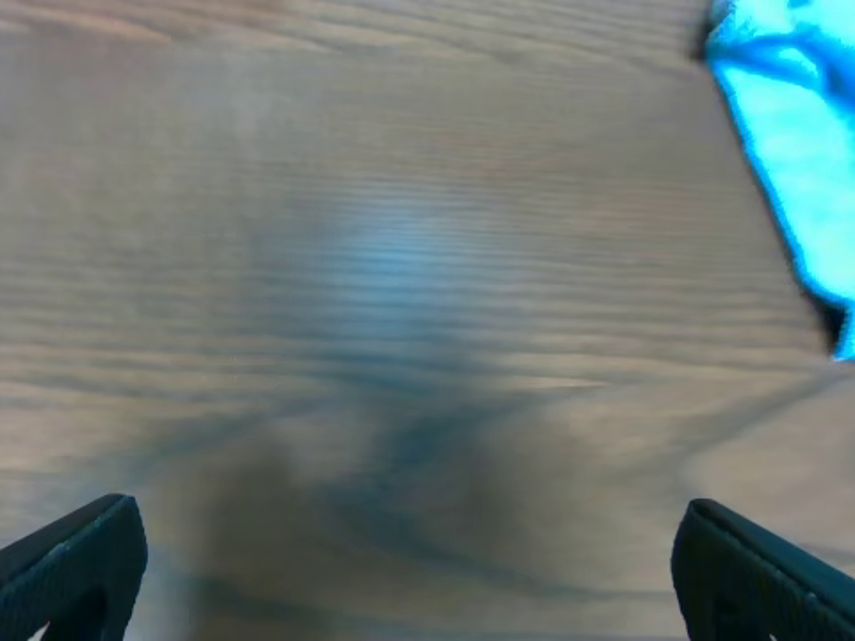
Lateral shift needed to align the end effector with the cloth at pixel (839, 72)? Should be 24.3cm to the right.
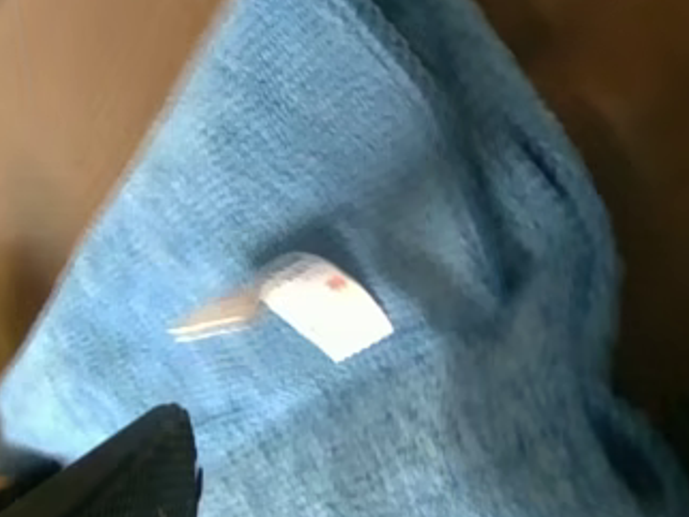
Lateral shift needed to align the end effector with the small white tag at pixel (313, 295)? Should be 2.0cm to the left.
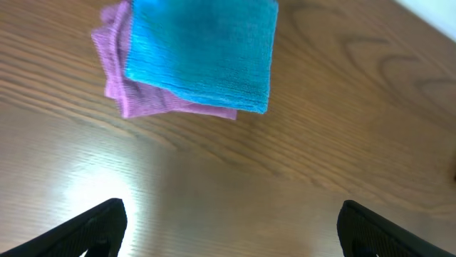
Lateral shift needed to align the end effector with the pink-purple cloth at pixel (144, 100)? Should be 8.9cm to the left.
